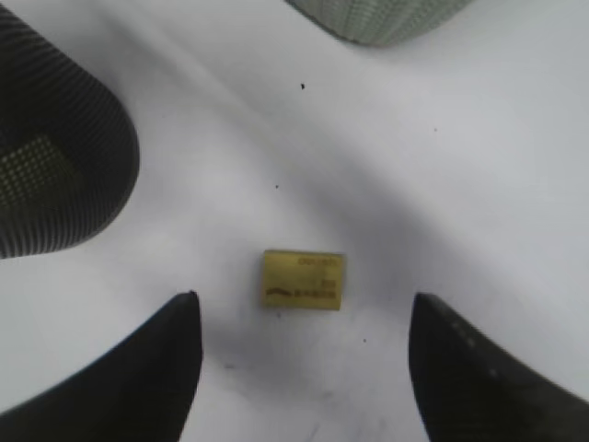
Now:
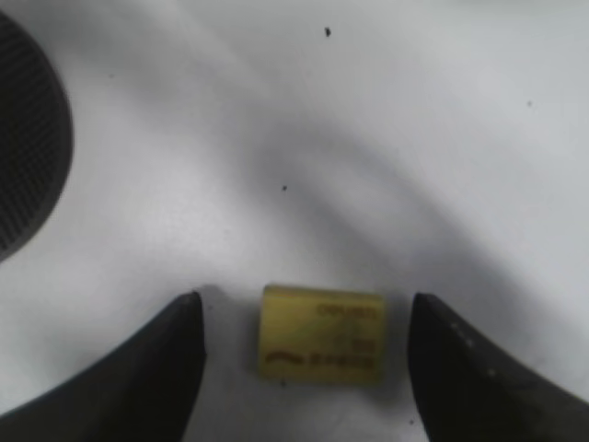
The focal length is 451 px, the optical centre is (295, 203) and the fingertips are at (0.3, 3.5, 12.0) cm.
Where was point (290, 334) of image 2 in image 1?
[281, 277]
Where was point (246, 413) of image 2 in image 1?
[254, 334]
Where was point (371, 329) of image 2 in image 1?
[333, 273]
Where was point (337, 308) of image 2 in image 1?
[311, 260]
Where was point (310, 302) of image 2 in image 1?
[294, 256]
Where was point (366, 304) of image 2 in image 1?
[330, 257]
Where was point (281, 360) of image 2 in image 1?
[276, 294]
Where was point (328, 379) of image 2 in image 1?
[306, 306]
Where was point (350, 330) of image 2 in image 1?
[320, 273]
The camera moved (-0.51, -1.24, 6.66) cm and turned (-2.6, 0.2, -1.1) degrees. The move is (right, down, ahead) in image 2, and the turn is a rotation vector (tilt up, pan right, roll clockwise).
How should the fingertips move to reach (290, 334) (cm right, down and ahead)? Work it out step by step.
Match in image 1: (281, 277)
Lens distortion: small
Corrected for the turn = (281, 277) rotated by (2.6, -0.2, 1.1) degrees = (278, 256)
Disparity in y = 256 − 334 = -78 px
Pixels from centre = 256 − 203 = 53 px
Depth = (focal length × move down − pixels from centre × move ahead) ÷ disparity = (451 × (-1.24) − 53 × 6.66) ÷ (-78) = (-559.24 − 352.98) ÷ (-78) = -912.22 ÷ (-78) = 11.7 cm
Right of the camera = (x − centre x) × depth ÷ focal length = (290 − 295) × 11.7 ÷ 451 = -0.1 cm
Down from the camera = (y − centre y) × depth ÷ focal length = (334 − 203) × 11.7 ÷ 451 = 3.4 cm
Offset = (right, down, depth) − fingertips = (-0.1, 3.4, 11.7) − (0.3, 3.5, 12.0) = (-0.4, -0.1, -0.3) cm
Between the fingers? yes
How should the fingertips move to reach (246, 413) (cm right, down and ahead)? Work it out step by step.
Match in image 1: (254, 334)
Lens distortion: small
Corrected for the turn = (254, 334) rotated by (2.6, -0.2, 1.1) degrees = (251, 311)
Disparity in y = 311 − 413 = -102 px
Pixels from centre = 311 − 203 = 108 px
Depth = (focal length × move down − pixels from centre × move ahead) ÷ disparity = (451 × (-1.24) − 108 × 6.66) ÷ (-102) = (-559.24 − 719.28) ÷ (-102) = -1278.52 ÷ (-102) = 12.5 cm
Right of the camera = (x − centre x) × depth ÷ focal length = (246 − 295) × 12.5 ÷ 451 = -1.4 cm
Down from the camera = (y − centre y) × depth ÷ focal length = (413 − 203) × 12.5 ÷ 451 = 5.8 cm
Offset = (right, down, depth) − fingertips = (-1.4, 5.8, 12.5) − (0.3, 3.5, 12.0) = (-1.7, 2.3, 0.5) cm
Between the fingers? no
